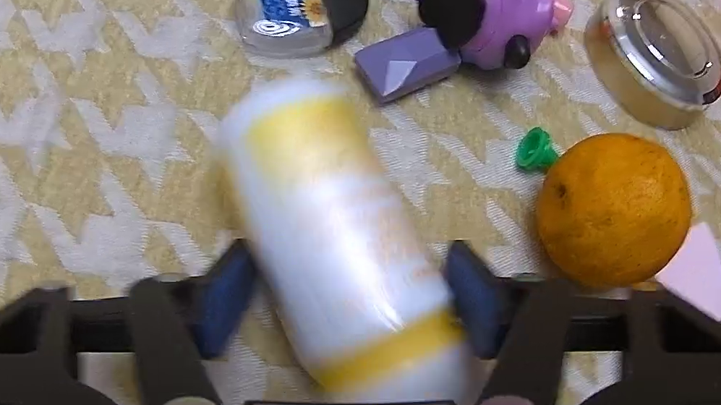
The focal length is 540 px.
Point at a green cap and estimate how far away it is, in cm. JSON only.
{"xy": [536, 150], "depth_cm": 19.3}
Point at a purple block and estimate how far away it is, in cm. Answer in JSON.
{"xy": [406, 66], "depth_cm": 19.5}
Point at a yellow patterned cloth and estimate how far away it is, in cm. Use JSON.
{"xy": [66, 1], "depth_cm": 20.1}
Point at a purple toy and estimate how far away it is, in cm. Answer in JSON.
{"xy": [489, 1], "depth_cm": 18.9}
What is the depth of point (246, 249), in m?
0.134
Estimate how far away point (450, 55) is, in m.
0.201
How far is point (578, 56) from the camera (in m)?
0.235
